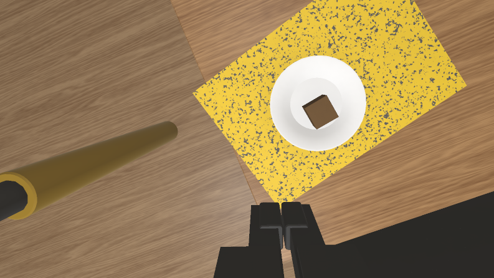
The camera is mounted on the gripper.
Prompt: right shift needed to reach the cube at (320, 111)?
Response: yes

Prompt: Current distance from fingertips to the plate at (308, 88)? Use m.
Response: 0.321 m

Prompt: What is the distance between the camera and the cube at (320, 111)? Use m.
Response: 0.405 m

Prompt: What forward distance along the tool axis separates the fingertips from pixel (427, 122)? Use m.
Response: 0.303 m

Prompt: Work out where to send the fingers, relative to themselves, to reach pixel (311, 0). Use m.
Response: 0.072 m to the right; 0.192 m up; 0.320 m forward

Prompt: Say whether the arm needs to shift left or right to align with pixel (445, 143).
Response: right

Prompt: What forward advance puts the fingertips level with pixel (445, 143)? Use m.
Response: 0.300 m

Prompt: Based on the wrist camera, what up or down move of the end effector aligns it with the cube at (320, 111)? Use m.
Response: 0.022 m up

